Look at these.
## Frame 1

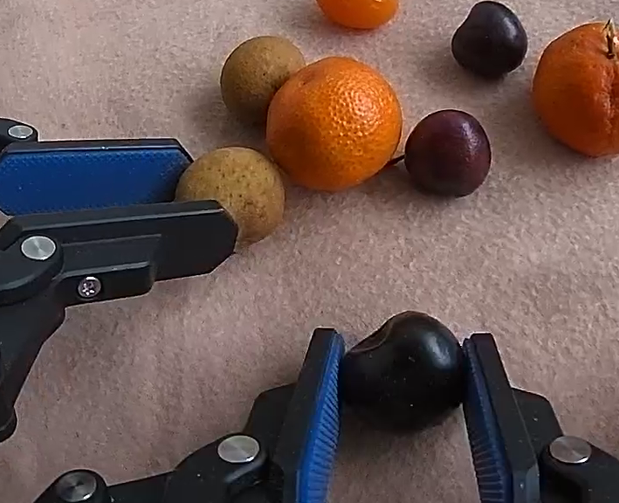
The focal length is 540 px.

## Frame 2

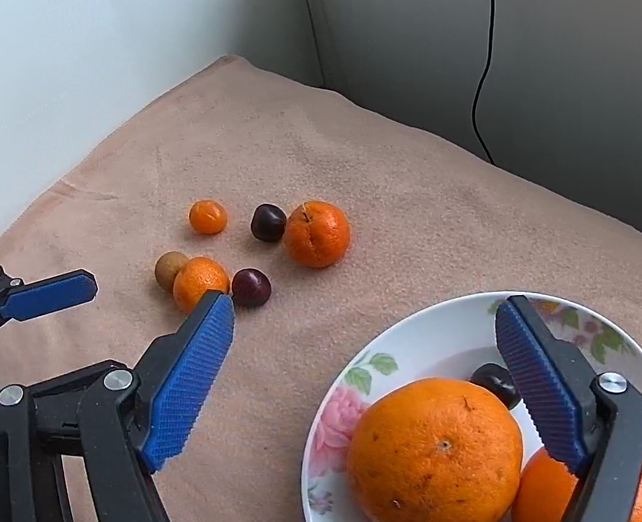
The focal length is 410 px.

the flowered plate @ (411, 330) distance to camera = 19.6 centimeters
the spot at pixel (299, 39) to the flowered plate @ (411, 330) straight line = 46.0 centimeters
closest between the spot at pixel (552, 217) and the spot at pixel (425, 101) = The spot at pixel (552, 217)
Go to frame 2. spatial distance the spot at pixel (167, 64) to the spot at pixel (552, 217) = 40.0 centimeters
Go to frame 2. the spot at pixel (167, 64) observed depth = 38.4 centimeters
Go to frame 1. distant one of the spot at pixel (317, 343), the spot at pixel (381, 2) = The spot at pixel (381, 2)
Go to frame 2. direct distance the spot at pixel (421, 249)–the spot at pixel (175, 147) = 24.8 centimeters
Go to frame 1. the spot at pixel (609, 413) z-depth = 11.9 centimeters
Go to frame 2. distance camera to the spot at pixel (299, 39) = 50.0 centimeters
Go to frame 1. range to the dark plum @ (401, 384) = 11.0 centimeters
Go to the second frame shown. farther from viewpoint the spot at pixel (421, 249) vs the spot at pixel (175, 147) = The spot at pixel (175, 147)
